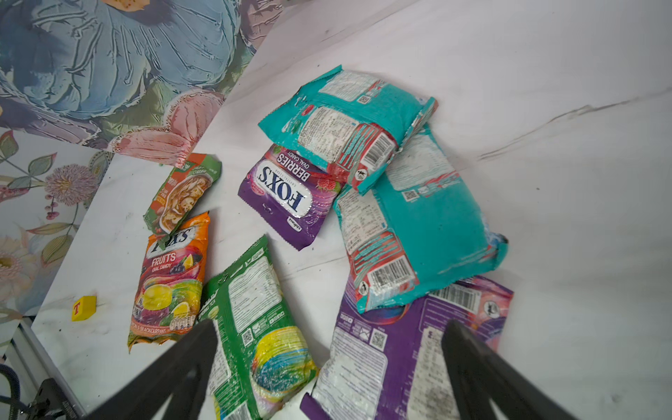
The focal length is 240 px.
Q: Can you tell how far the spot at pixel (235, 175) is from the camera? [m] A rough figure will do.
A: 0.36 meters
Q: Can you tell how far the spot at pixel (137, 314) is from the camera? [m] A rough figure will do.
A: 0.31 meters
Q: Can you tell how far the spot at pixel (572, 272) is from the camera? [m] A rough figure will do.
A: 0.19 meters
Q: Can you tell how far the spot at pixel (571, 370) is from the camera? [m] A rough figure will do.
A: 0.18 meters
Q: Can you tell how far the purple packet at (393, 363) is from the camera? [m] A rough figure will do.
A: 0.18 meters
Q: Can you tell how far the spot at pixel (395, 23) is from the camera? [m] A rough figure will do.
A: 0.32 meters
